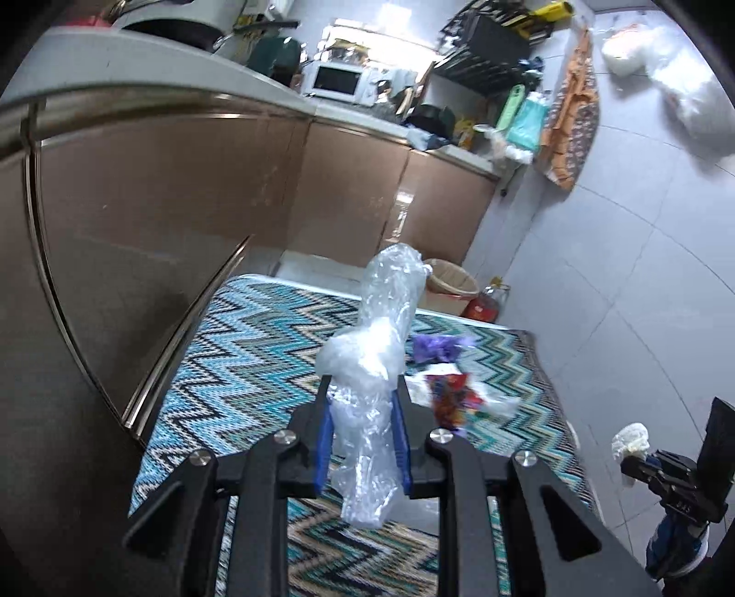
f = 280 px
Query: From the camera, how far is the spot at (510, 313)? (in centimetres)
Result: 116.1 centimetres
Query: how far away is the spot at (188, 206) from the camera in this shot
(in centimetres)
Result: 31.6 centimetres
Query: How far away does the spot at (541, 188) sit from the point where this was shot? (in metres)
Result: 0.977 metres
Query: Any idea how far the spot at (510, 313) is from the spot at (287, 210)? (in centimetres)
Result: 108.1 centimetres
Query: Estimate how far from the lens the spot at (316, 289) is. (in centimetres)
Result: 46.4 centimetres
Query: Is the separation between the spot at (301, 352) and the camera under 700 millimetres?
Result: yep
